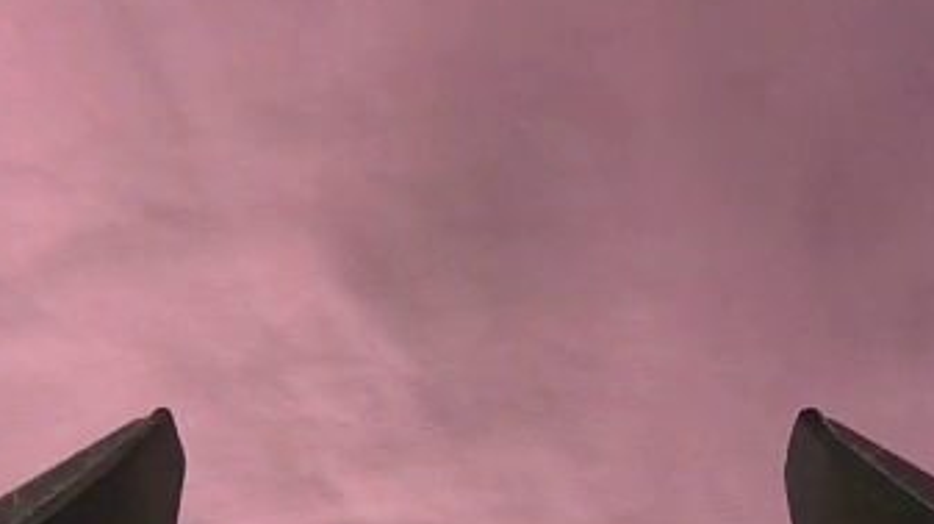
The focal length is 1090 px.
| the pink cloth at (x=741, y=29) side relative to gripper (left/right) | Right |
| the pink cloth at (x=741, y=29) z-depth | 6 inches |
